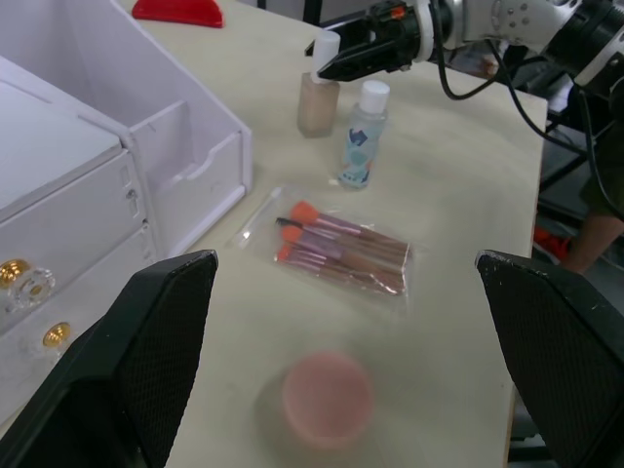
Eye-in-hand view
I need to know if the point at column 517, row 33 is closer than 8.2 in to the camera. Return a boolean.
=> false
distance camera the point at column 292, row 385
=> 231 mm
